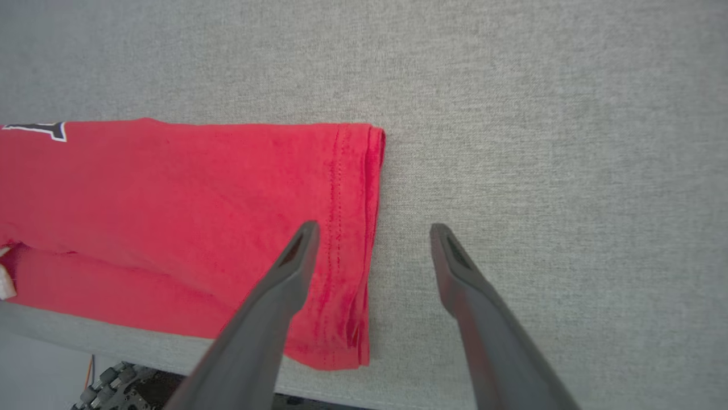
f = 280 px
1. How far does the camera sit from the surface at (226, 236)?
Approximately 15.6 cm
2. Please determine how far apart the surface at (358, 127) and the straight stitched hem at (364, 228) are.
Approximately 4.8 cm
3. distance from camera to the straight stitched hem at (364, 228)?
Approximately 13.5 cm
4. Given the surface at (484, 312) and the surface at (505, 191), return the one farther from the camera.
The surface at (505, 191)
5. I'd like to know the distance between the surface at (226, 236) and the surface at (484, 312).
Approximately 13.8 cm
